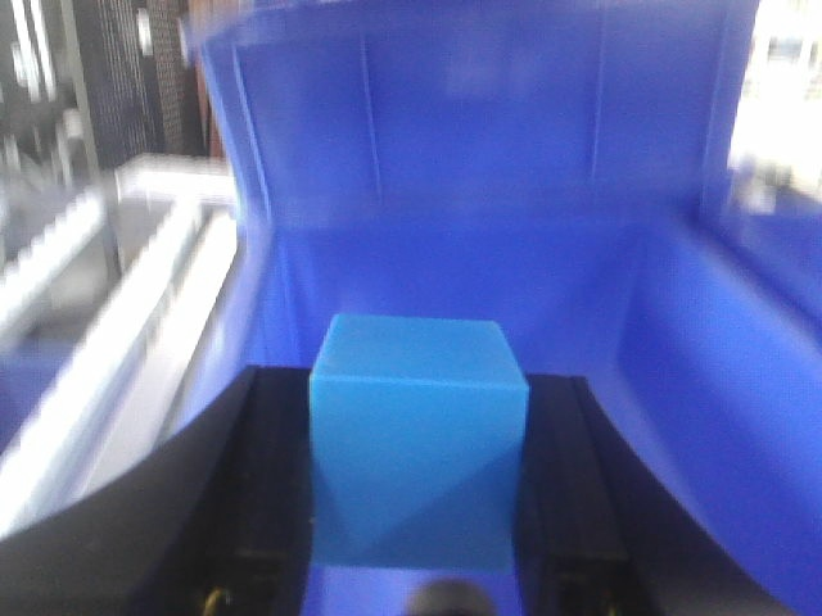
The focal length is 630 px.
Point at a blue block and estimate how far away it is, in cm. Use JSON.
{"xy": [420, 398], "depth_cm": 10.0}
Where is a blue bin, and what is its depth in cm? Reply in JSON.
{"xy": [509, 163], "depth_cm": 55.1}
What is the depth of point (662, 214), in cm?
53.5
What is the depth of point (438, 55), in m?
0.505
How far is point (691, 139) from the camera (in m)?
0.549
